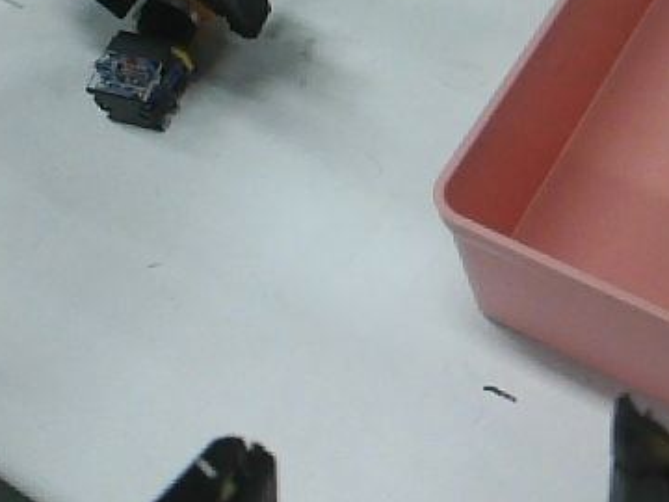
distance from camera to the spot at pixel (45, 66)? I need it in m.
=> about 0.520m
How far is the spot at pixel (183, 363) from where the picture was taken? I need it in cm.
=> about 42.4cm
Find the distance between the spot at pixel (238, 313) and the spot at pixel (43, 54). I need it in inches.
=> about 7.9in
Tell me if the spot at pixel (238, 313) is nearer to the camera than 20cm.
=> no
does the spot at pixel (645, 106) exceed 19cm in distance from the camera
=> yes
